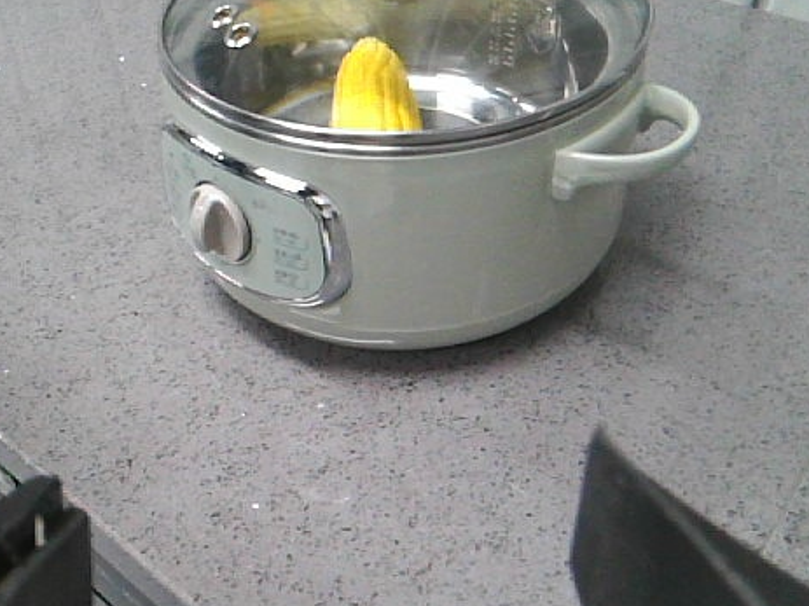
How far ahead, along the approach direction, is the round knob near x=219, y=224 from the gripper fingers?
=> 288 millimeters
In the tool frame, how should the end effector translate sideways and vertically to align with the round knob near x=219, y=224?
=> left by 47 millimeters; down by 38 millimeters
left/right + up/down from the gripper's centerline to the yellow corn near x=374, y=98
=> right by 29 millimeters; up by 8 millimeters
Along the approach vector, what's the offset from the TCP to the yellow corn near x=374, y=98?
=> 369 millimeters
